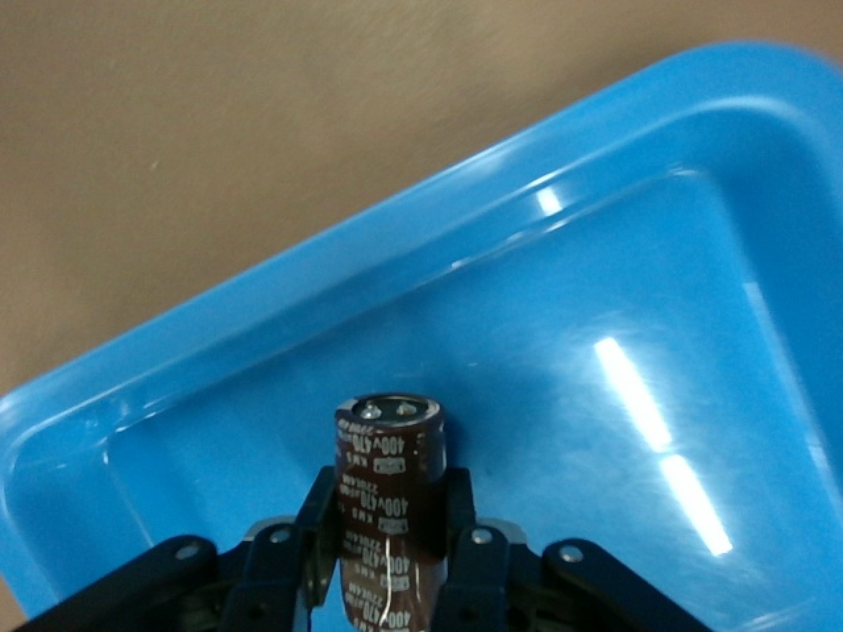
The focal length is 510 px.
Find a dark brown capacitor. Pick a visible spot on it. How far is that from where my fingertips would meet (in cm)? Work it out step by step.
Where the fingertips would meet: at (393, 514), depth ≈ 16.4 cm
Dark brown capacitor: at (387, 494), depth ≈ 13.3 cm
Ahead = object depth - fingertip depth = 13.3 - 16.4 = -3.1 cm
Right of the fingertips ≈ 0.0 cm
Down from the fingertips ≈ -1.7 cm
Total distance = sqrt(ahead^2 + right^2 + down^2) = sqrt((-3.1)^2 + 0.0^2 + (-1.7)^2) = 3.5 cm
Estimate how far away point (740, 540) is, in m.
0.16
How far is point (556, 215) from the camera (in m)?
0.15
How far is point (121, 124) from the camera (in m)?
0.16
